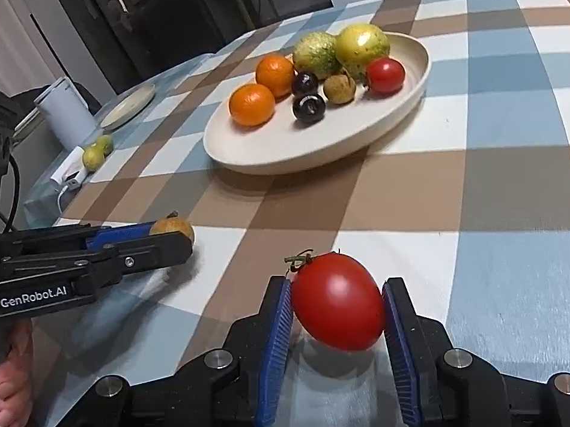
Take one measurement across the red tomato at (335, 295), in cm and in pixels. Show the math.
Actual size ≈ 3.4 cm
Edge pixels: (328, 252), (345, 351)
Apparent size = √((345 - 328)² + (351 - 252)²) = 100 px
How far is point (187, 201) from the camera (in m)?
0.29
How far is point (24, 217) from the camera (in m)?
0.97
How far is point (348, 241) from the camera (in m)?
0.20
